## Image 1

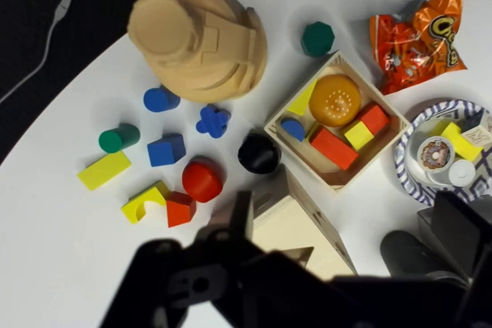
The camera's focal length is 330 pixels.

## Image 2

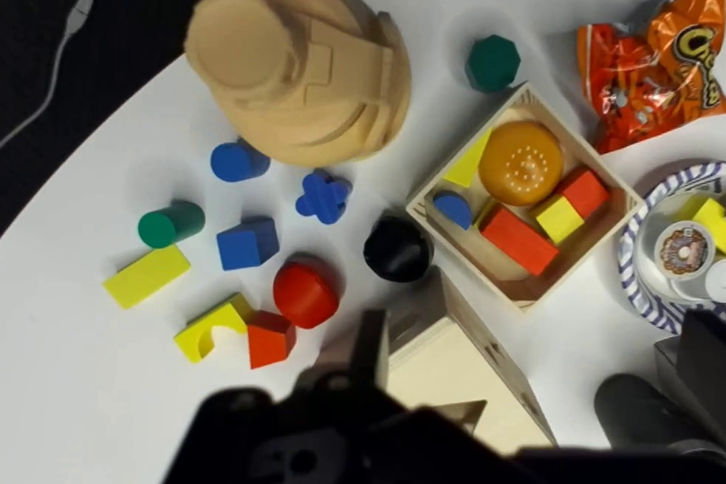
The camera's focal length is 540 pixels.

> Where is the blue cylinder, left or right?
left
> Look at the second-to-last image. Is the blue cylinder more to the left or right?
left
